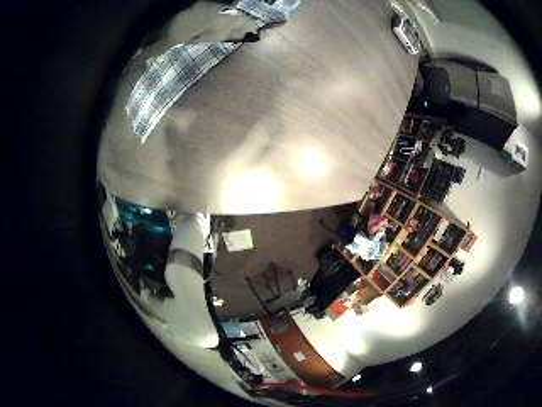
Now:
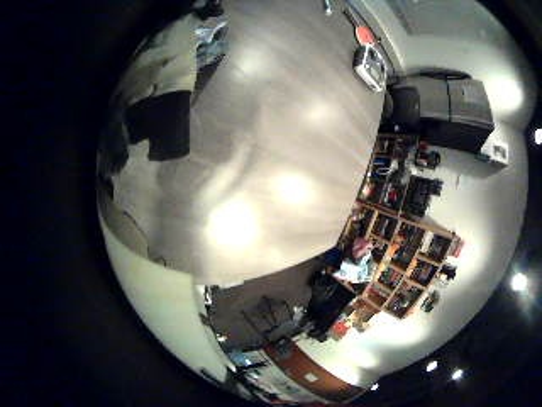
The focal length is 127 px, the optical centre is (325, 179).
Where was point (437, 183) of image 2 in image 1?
[460, 171]
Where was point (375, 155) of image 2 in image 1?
[399, 134]
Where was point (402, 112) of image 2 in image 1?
[431, 90]
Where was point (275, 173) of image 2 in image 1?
[321, 86]
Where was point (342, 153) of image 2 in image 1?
[382, 95]
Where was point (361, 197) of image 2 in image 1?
[381, 175]
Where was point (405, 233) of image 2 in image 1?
[421, 217]
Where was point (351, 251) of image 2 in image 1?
[366, 225]
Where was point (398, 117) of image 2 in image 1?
[428, 95]
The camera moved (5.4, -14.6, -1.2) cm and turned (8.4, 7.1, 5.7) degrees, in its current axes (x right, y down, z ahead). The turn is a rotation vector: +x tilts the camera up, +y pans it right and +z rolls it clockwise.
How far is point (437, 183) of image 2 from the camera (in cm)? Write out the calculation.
Match in image 1: (460, 171)
Lens distortion: too large to triangulate
Estimated depth ~ 128.1 cm
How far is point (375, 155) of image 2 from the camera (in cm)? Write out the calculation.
Match in image 1: (399, 134)
Lens distortion: too large to triangulate
Estimated depth ~ 204.6 cm
